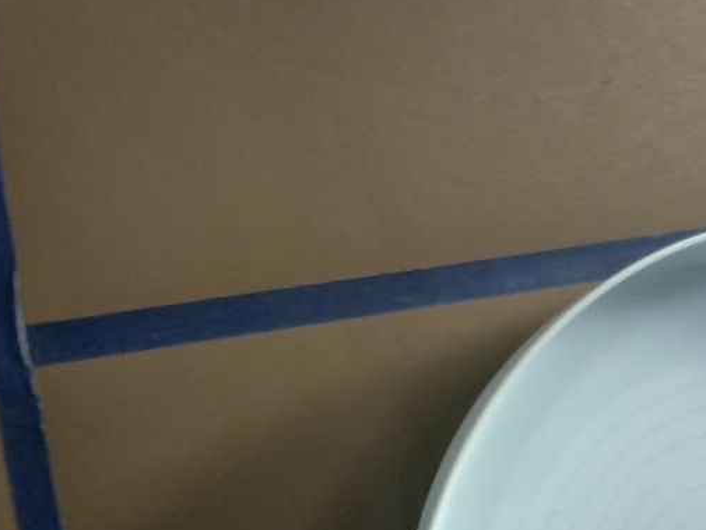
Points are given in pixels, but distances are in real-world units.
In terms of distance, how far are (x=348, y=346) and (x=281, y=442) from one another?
3.3cm

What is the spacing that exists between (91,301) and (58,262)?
13 mm

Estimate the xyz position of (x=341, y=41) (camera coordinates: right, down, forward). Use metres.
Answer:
(-0.003, -0.059, 0.176)

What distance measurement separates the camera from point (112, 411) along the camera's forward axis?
0.572 feet

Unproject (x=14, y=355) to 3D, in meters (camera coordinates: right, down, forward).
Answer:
(-0.087, 0.023, 0.170)

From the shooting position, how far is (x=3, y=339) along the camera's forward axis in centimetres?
16.9

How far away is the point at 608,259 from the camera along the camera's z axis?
0.194 m

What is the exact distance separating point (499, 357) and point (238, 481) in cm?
8.2

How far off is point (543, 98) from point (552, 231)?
1.48 inches

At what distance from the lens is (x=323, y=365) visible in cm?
18.2

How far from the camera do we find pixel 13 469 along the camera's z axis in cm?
17.1

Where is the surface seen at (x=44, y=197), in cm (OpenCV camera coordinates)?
(-7.8, -1.7, 16.9)

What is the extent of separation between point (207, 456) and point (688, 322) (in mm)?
139

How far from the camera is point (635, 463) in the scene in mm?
185

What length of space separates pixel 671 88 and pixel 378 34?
88 mm

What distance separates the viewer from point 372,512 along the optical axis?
0.187 metres

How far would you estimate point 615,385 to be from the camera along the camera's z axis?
18.1cm

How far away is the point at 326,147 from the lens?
0.576ft
